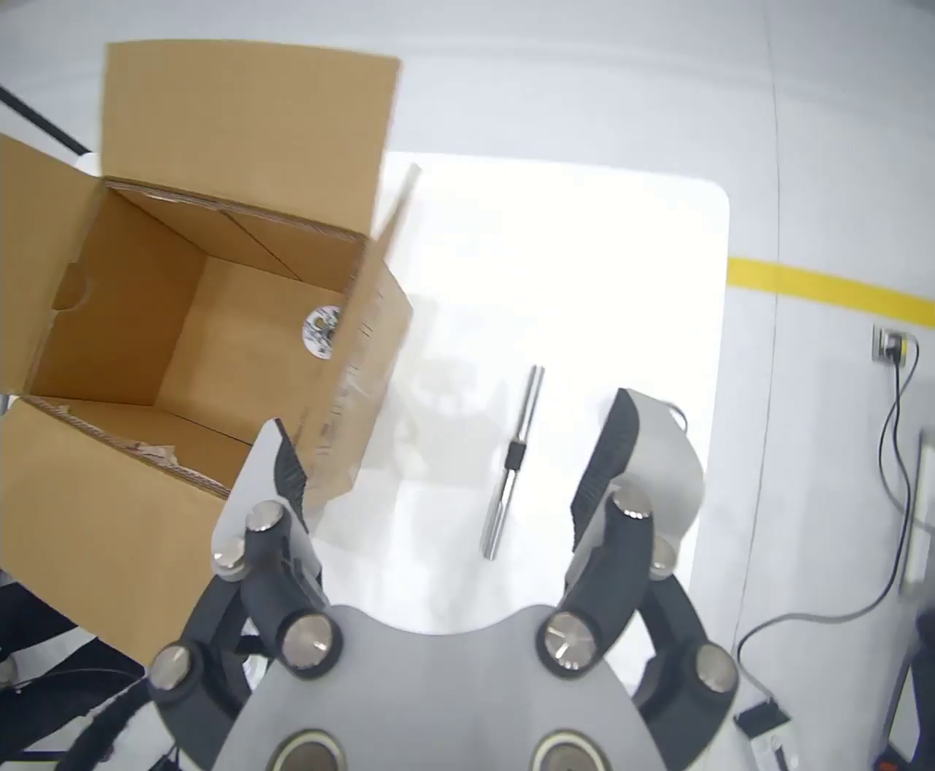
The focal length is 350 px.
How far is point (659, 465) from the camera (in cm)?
8.4
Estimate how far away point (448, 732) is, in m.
0.047
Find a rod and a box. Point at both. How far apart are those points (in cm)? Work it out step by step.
Rod: pixel (512, 474), depth: about 40.0 cm
Box: pixel (242, 125), depth: about 26.8 cm
Offset across the image: about 39.4 cm
Depth offset = 40.0 - 26.8 = 13.2 cm
Straight-line distance = sqrt(offset across the image^2 + depth offset^2) = sqrt(39.4^2 + 13.2^2) = 41.6 cm
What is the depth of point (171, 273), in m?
0.418
